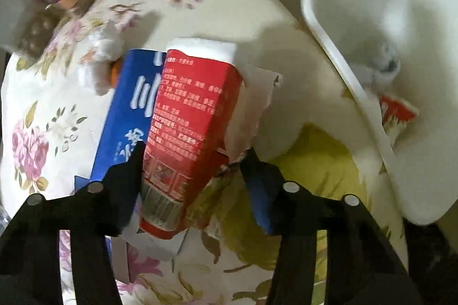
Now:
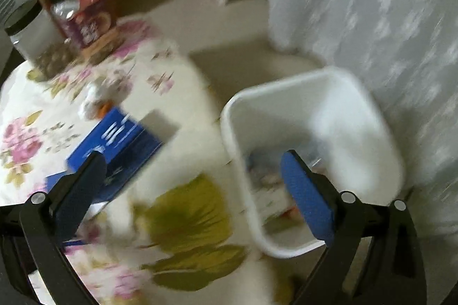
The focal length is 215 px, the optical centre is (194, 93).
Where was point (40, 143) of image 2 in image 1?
[46, 145]
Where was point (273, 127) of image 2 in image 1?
[350, 27]
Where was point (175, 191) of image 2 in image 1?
hidden
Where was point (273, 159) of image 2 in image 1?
hidden
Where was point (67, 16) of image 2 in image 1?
out of view
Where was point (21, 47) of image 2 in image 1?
out of view
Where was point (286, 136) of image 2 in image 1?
[360, 39]
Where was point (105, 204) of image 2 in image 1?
hidden
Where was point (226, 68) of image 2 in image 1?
out of view
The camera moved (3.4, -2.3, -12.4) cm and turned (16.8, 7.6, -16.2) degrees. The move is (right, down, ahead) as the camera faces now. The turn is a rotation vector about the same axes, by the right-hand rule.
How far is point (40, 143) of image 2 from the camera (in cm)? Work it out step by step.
Same point in image 1: (46, 145)
Lens distortion: too large to triangulate
Depth ≈ 30.2 cm
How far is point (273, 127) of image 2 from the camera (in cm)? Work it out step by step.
Same point in image 1: (350, 27)
Lens distortion: too large to triangulate
Depth ≈ 37.2 cm
